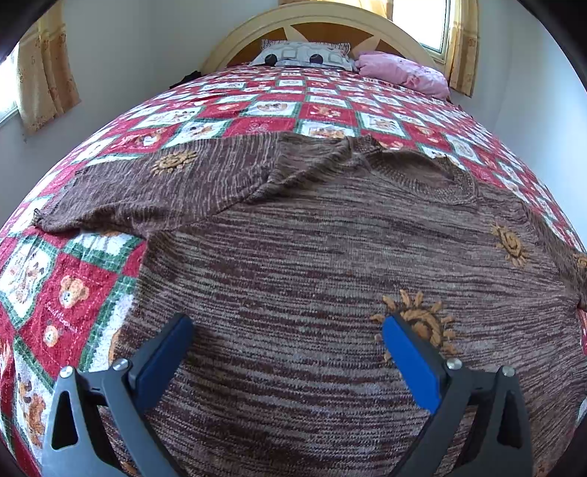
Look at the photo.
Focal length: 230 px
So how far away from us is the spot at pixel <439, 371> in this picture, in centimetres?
Depth: 5.6 centimetres.

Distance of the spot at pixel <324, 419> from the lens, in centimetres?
About 7.4 centimetres.

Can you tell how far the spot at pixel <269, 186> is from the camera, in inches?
I'd say 6.6 inches.

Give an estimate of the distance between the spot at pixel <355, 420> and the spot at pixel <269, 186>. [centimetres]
I'd say 15.8 centimetres.

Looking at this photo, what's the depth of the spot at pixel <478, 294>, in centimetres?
Estimated at 11.7 centimetres.

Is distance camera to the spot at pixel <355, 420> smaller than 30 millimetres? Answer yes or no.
no

